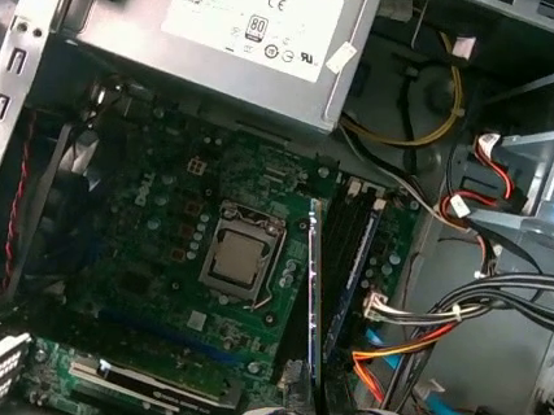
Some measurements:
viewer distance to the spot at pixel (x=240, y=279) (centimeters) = 39
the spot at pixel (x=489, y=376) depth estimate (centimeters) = 41
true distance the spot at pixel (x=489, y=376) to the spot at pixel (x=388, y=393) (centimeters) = 12
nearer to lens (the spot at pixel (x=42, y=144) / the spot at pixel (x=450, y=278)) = spot at pixel (x=42, y=144)
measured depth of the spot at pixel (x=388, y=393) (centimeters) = 35
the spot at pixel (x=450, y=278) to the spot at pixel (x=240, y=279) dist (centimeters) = 16
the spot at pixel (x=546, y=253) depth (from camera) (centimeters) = 34
